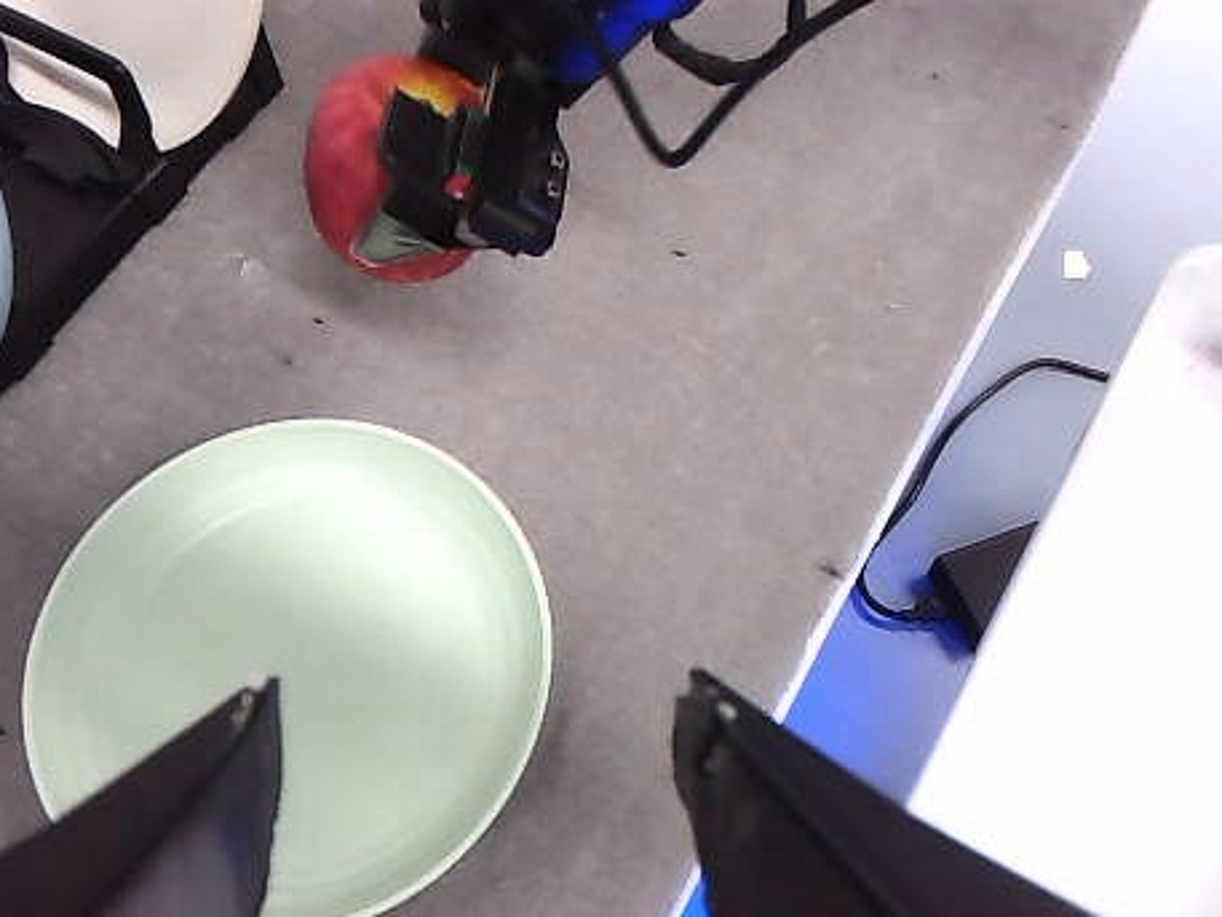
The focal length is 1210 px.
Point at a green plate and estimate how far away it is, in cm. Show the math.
Pixel: (335, 560)
Edge pixels: (83, 537), (512, 790)
Apparent span = √((512 − 83)² + (790 − 537)²) = 498 px
Actual span ≈ 19.8 cm
Depth = focal length × actual span / apparent span = 1210 × 19.8 / 498 = 48.1 cm
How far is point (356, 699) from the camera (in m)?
0.466
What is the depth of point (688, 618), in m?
0.467
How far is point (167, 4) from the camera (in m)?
0.546
